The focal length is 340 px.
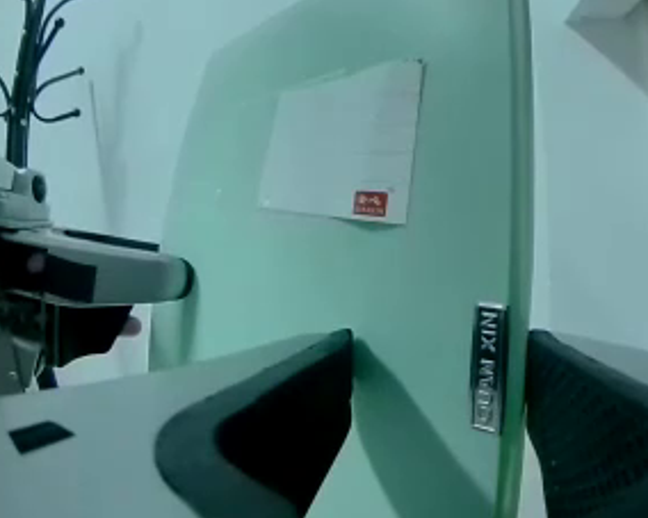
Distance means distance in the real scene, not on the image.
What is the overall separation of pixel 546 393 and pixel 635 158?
0.473 meters

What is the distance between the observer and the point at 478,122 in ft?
0.279

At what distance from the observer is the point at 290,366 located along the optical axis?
3.30 inches

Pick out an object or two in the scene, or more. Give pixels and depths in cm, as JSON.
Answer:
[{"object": "folder", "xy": [375, 322], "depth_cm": 10.9}]

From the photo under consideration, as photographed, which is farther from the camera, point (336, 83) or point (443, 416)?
point (336, 83)

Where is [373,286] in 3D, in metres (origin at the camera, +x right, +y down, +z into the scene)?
(0.015, 0.009, 0.110)

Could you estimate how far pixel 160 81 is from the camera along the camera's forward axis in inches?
29.81

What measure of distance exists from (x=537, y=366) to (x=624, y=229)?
45.1cm

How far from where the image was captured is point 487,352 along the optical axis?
8.5 centimetres

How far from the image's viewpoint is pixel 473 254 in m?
0.089

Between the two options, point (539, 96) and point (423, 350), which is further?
point (539, 96)

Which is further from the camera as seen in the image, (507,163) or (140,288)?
(140,288)

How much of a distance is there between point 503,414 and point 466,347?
2.0cm

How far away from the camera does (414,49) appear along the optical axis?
9.5cm

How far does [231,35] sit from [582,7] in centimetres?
69.2

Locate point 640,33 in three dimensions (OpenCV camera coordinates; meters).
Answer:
(0.430, -0.304, 0.275)

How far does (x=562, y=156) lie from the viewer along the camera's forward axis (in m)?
0.373

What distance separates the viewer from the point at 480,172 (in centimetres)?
8.6
